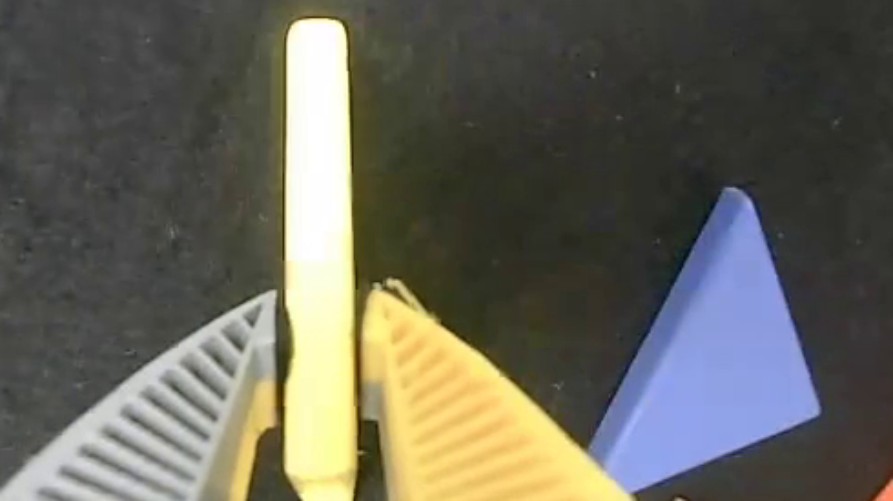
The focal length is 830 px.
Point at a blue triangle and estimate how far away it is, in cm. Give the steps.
Position in the image: (717, 348)
Endpoints: (652, 324), (818, 412)
Apparent size = sqrt((818 - 652)^2 + (412 - 324)^2) = 188 px
Real size: about 3.0 cm
Depth = focal length * real size / apparent size = 830 * 3.0 / 188 = 13.2 cm
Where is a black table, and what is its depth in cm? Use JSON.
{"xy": [46, 40], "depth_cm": 12.1}
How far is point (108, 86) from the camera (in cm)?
12.4
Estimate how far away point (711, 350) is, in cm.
13.5
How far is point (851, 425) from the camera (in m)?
0.149
